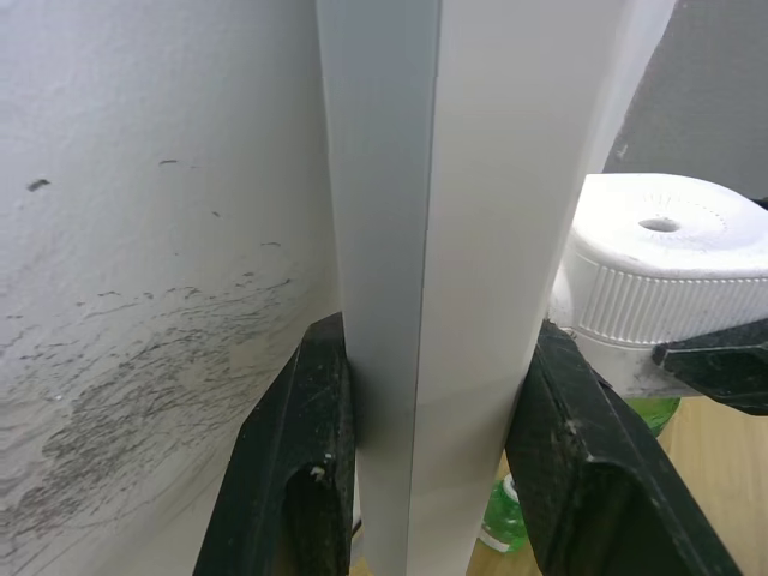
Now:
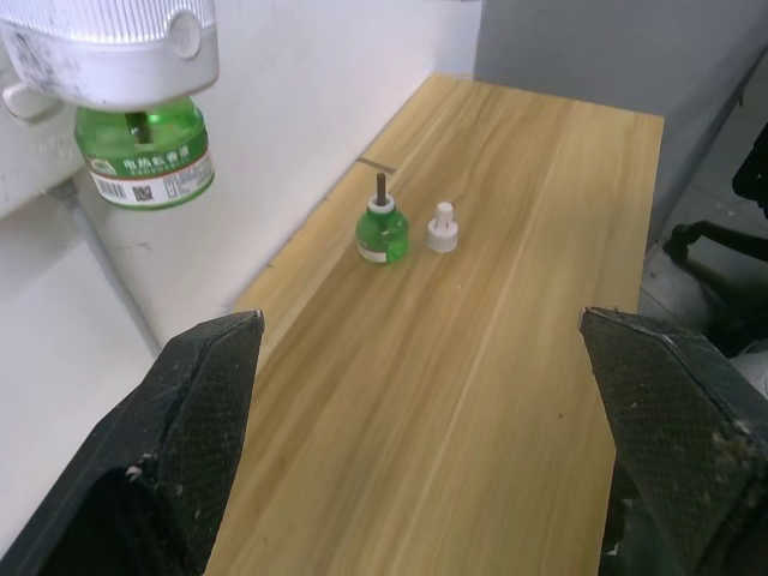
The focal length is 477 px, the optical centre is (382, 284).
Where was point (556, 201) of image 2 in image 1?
hidden
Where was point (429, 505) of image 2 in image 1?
out of view
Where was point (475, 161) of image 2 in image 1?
hidden
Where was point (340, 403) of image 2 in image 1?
out of view
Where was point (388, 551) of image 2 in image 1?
out of view
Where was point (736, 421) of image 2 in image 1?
on the gripper
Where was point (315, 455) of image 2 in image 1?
out of view
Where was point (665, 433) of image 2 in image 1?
on the gripper
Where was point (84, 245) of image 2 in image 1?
out of view
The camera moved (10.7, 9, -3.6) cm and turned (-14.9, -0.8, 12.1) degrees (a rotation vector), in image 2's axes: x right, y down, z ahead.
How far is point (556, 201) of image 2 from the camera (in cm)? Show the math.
In image 1: hidden, so can't triangulate
Depth: about 45.4 cm
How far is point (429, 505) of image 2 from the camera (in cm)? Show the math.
In image 1: out of view, so can't triangulate
Depth: about 27.5 cm
